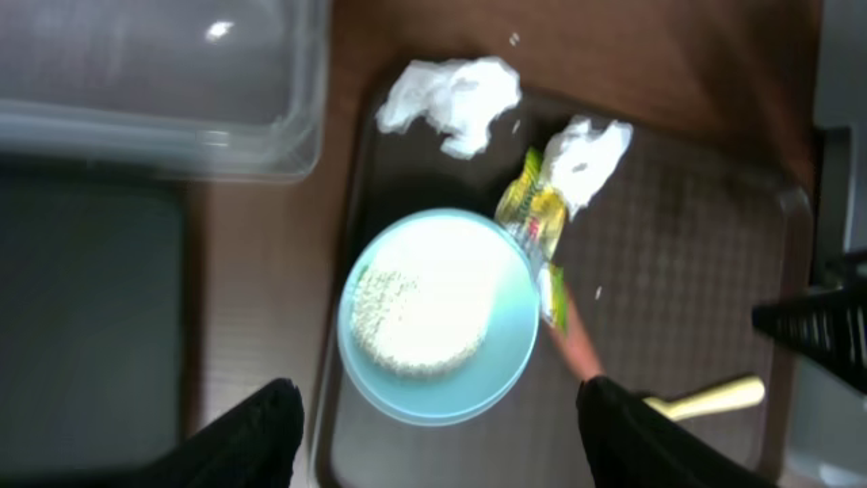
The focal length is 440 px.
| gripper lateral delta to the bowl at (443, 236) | 0.5 cm to the right. |
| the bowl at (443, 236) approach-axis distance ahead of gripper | 18.1 cm. |
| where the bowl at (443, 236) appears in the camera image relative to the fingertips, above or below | Above. |
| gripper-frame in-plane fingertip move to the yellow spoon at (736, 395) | 25.8 cm to the right, then 20.8 cm down. |
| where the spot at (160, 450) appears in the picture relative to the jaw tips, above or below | Below. |
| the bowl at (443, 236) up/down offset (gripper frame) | 4.5 cm down. |
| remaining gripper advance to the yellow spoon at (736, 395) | 21.0 cm. |
